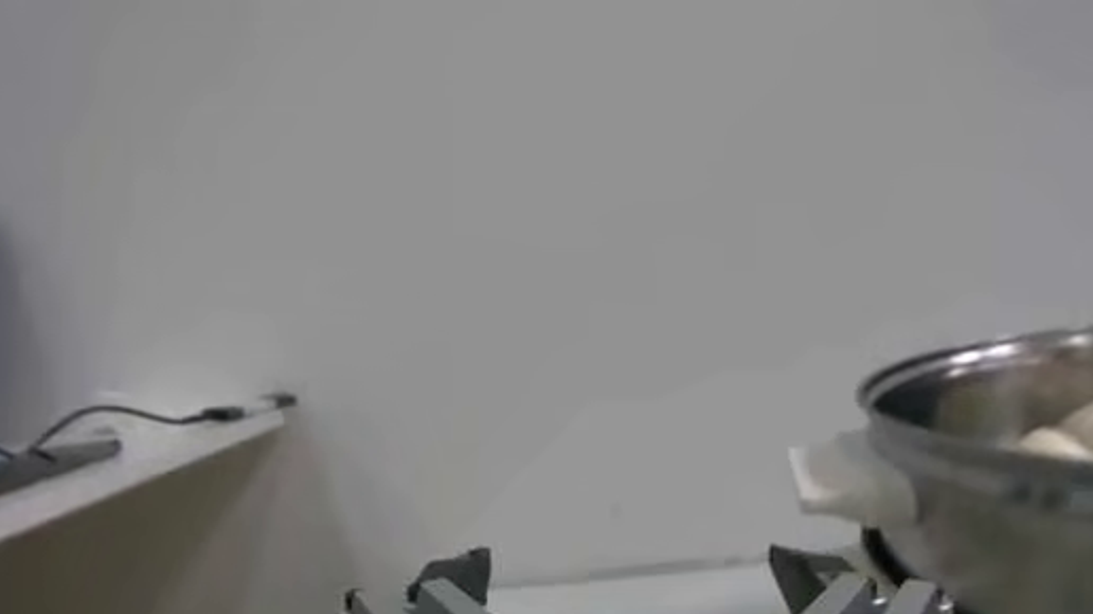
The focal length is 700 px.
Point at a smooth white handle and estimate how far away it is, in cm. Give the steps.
Pixel: (850, 485)
Opposite edges: (797, 495), (900, 472)
Span in pixels = √((900 - 797)² + (495 - 472)²) = 106 px
True span ≈ 4.2 cm
Depth = focal length · true span / span in pixels = 700 · 4.2 / 106 = 27.7 cm
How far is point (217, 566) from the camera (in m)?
0.731
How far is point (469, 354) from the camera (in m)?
0.664
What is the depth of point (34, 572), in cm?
75.1
